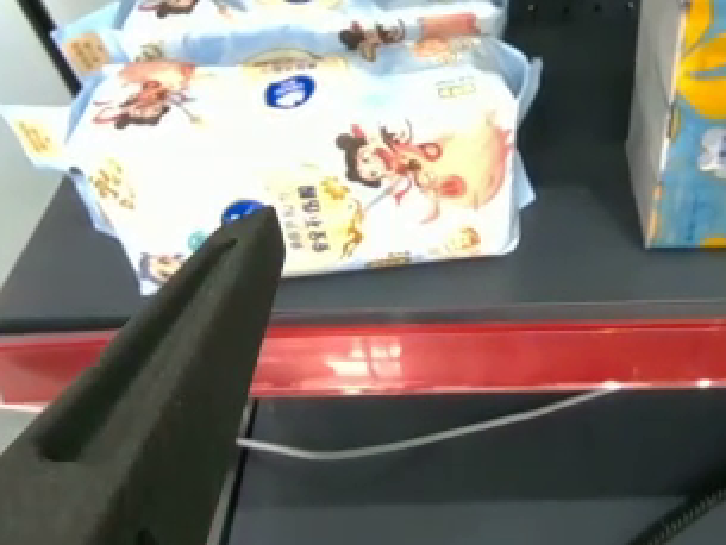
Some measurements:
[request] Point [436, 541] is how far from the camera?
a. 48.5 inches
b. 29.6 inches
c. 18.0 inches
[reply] b
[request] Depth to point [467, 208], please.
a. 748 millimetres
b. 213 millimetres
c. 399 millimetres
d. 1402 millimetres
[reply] c
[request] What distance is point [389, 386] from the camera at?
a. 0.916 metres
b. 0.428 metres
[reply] b
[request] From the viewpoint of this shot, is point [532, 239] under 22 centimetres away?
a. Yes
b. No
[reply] b
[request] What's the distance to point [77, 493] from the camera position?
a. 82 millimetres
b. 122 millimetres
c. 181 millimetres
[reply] a
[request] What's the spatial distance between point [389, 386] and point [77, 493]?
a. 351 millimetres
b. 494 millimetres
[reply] a
